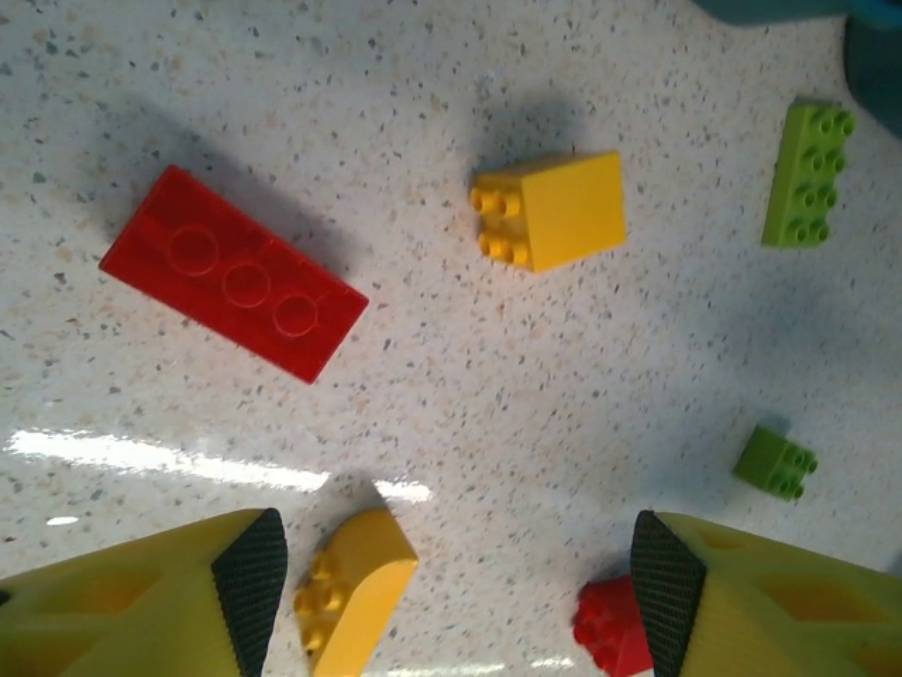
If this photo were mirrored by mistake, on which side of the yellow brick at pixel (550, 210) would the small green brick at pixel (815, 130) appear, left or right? left
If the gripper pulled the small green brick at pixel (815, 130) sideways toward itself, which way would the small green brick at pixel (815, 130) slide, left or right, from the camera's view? left
